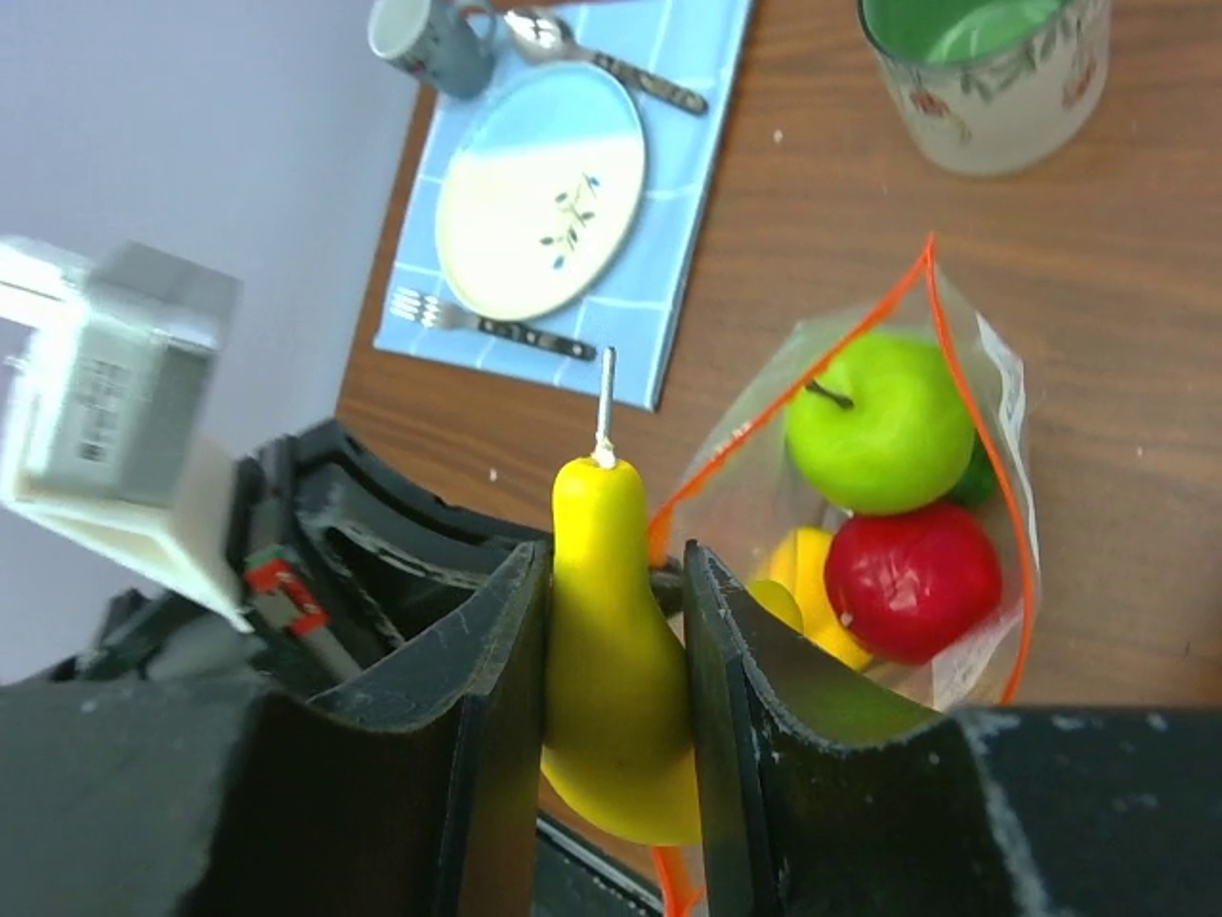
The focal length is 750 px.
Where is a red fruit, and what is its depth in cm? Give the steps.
Position in the image: (915, 577)
Edges: (831, 601), (1002, 570)
Apparent span = sqrt((1002 - 831)^2 + (601 - 570)^2) = 174 px
Real span ≈ 7.3 cm
Depth = focal length * real span / apparent span = 750 * 7.3 / 174 = 31.5 cm
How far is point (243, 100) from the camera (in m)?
0.62
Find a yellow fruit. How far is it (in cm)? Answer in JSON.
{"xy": [611, 650], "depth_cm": 12.6}
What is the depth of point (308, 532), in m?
0.17
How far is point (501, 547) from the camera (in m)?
0.22
